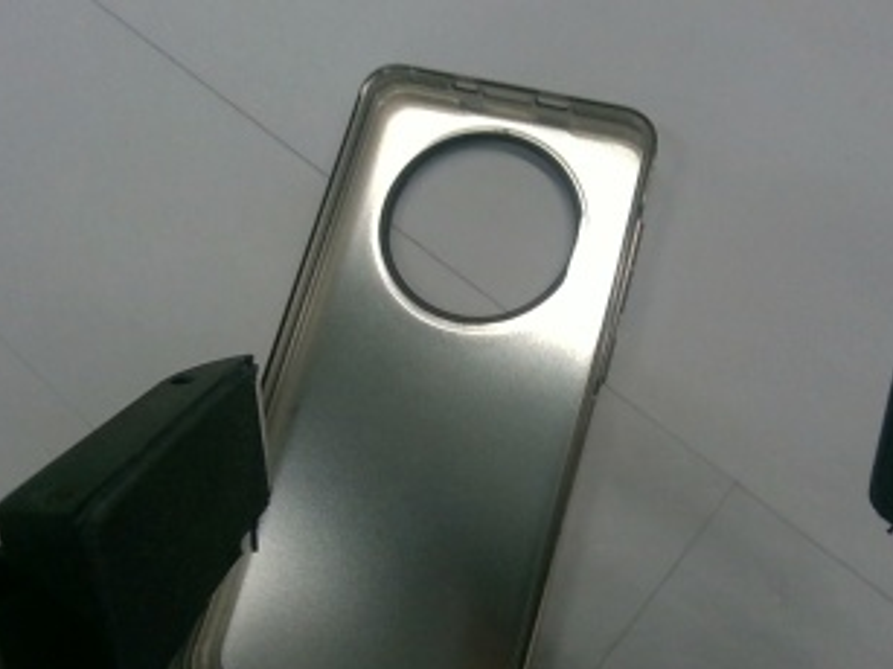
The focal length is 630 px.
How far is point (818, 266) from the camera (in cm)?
15.8
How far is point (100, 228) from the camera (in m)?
0.178
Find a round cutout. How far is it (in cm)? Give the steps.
Location: (481, 210)
Edges: (385, 228), (577, 228)
Size in the image = 577 − 385 = 192 px
Actual size ≈ 5.1 cm
Depth = focal length × actual size / size in the image = 630 × 5.1 / 192 = 16.7 cm
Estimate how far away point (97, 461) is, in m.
0.063
